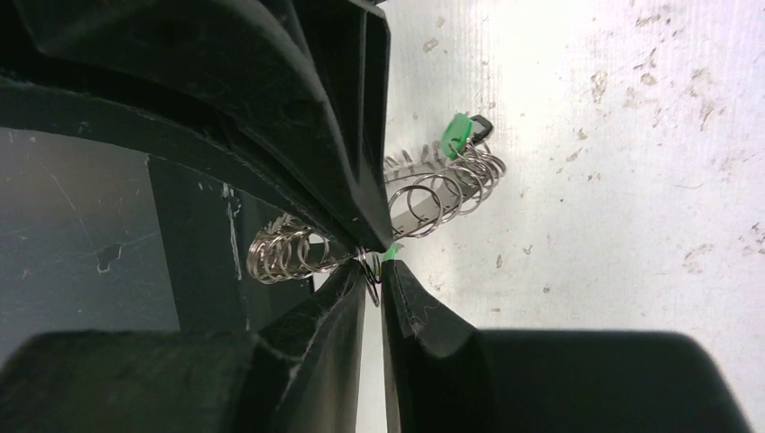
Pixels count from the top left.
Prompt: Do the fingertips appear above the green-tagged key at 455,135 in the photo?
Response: No.

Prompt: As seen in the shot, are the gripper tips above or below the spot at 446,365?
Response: Above.

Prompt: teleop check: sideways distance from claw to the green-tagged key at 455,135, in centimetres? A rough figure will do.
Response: 6 cm to the right.

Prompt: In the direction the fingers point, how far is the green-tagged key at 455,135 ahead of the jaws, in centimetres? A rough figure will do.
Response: 15 cm.

